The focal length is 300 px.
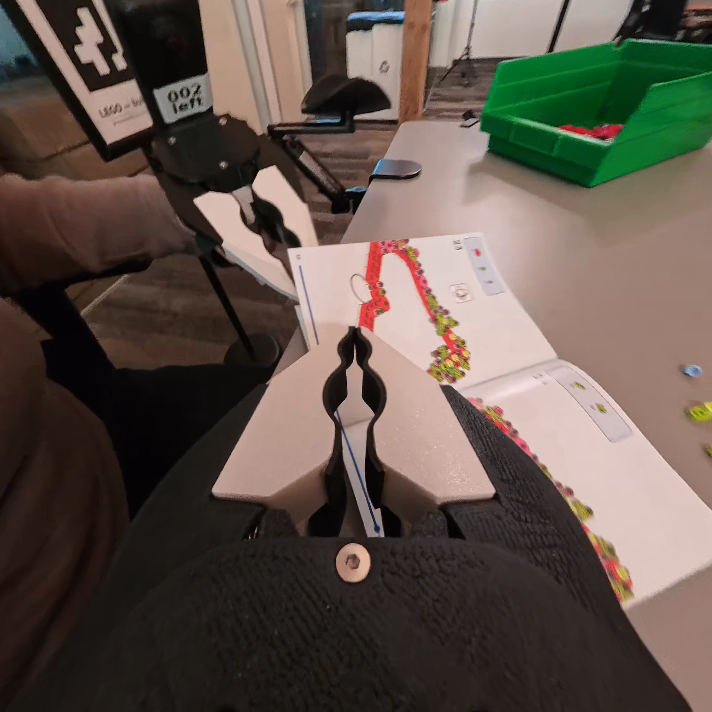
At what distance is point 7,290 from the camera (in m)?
0.319

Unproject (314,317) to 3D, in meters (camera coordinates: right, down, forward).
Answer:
(-0.027, -0.025, 0.194)

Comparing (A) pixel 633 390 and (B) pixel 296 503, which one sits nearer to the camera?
(B) pixel 296 503

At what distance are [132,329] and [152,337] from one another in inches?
5.21

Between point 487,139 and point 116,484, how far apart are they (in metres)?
0.705

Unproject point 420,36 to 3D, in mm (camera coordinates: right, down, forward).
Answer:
(453, -2248, 2102)

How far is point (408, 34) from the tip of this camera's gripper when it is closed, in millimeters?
3022

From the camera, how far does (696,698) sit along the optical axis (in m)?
0.115

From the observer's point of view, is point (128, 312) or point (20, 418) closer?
point (20, 418)

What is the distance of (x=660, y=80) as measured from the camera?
47.0cm

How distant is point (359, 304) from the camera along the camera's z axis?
19.9cm

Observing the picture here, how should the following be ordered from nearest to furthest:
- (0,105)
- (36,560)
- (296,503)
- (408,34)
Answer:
1. (296,503)
2. (36,560)
3. (0,105)
4. (408,34)

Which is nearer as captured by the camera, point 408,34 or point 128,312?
point 128,312

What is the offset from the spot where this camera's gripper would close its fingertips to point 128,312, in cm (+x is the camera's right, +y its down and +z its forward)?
(-112.3, -20.2, 132.2)

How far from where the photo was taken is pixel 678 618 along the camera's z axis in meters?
0.129

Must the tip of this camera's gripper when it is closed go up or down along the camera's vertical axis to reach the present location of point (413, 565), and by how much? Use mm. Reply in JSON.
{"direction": "down", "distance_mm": 48}

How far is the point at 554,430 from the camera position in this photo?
0.182 metres

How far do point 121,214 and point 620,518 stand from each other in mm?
462

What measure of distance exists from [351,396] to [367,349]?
93 millimetres

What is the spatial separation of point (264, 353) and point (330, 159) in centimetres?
226.1

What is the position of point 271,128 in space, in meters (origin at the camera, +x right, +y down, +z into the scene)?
(-0.115, -0.310, 0.407)

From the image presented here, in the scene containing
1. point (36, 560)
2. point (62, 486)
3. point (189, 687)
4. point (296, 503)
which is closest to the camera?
point (189, 687)

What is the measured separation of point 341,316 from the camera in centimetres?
19.4

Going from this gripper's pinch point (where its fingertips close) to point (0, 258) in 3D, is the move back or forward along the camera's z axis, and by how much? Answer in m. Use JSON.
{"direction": "forward", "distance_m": 0.140}

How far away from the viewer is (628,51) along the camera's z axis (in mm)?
489

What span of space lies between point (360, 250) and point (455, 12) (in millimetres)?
7131

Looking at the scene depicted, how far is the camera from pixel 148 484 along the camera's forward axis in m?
0.293
